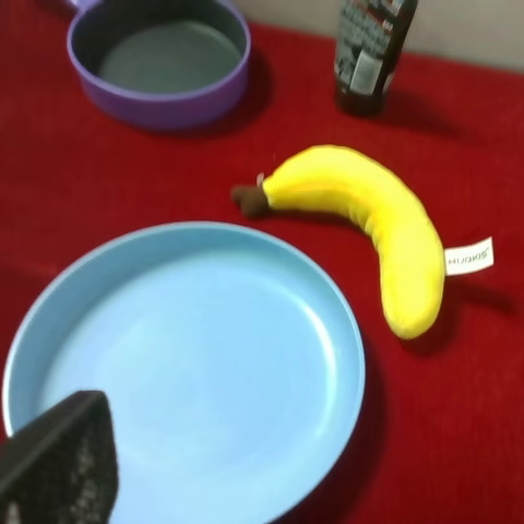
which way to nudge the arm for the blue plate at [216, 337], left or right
left
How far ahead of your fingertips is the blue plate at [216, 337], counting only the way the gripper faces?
293 mm
